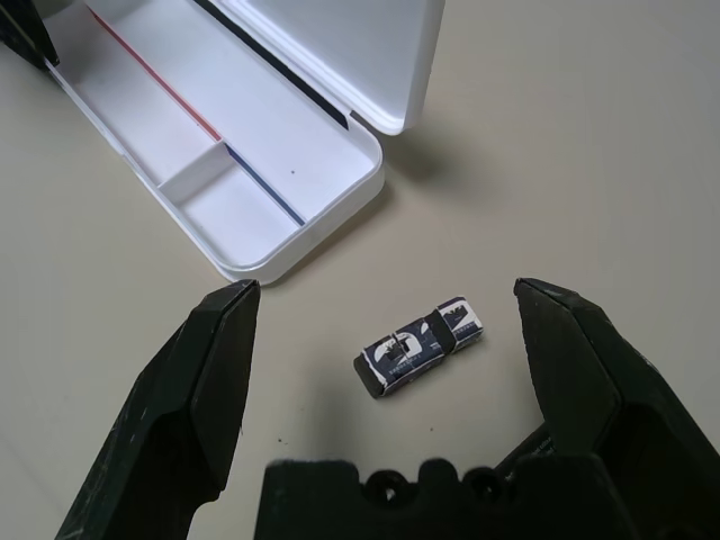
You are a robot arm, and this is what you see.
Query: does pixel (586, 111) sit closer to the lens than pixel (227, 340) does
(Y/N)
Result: N
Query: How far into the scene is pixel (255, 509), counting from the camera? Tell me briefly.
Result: Pixel (255, 509) appears at a camera distance of 14.5 centimetres.
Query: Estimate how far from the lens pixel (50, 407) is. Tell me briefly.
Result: The distance between the lens and pixel (50, 407) is 15.8 centimetres.
